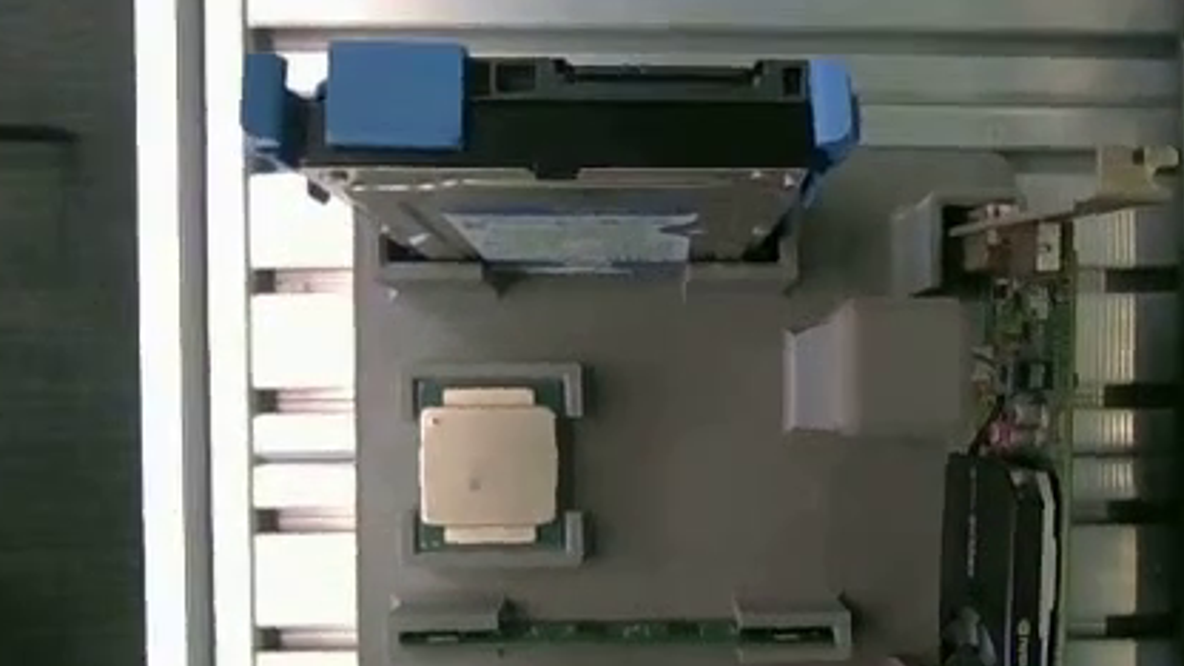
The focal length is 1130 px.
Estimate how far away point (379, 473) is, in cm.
36.8
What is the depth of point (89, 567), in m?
1.21
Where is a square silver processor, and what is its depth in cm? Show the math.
Location: (488, 439)
Edge pixels: (489, 388), (489, 545)
Span in the image = 545 - 388 = 157 px
True span ~ 5.0 cm
Depth = focal length * true span / span in the image = 1130 * 5.0 / 157 = 36.0 cm
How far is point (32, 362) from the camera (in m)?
1.21
